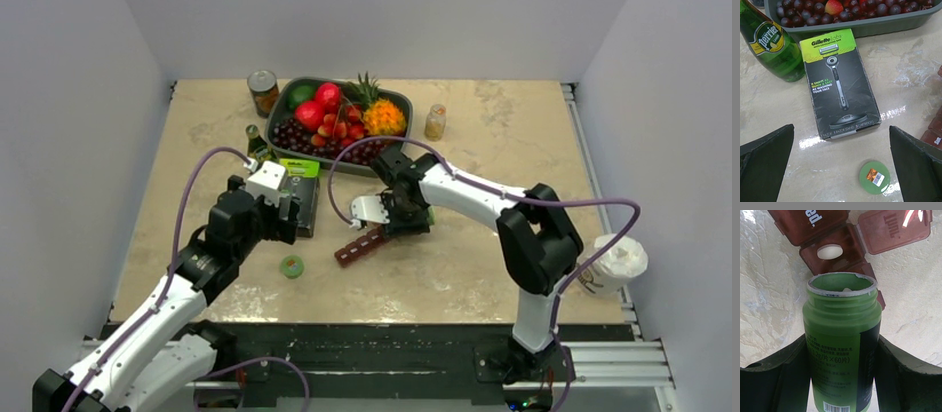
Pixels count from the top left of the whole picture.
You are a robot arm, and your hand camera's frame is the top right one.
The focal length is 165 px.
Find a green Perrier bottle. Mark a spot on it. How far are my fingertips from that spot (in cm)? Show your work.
Where the fingertips would meet: pixel (840, 129), depth: about 14.8 cm
Green Perrier bottle: pixel (767, 42), depth: about 22.1 cm
Forward = object depth - fingertip depth = 22.1 - 14.8 = 7.3 cm
Right of the fingertips: about -10.4 cm
Down from the fingertips: about -10.6 cm
Straight-line distance = sqrt(forward^2 + right^2 + down^2) = sqrt(7.3^2 + (-10.4)^2 + (-10.6)^2) = 16.5 cm
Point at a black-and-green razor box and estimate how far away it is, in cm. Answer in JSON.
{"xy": [837, 84], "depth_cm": 26.9}
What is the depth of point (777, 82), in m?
0.337
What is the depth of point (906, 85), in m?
0.313
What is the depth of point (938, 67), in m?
0.318
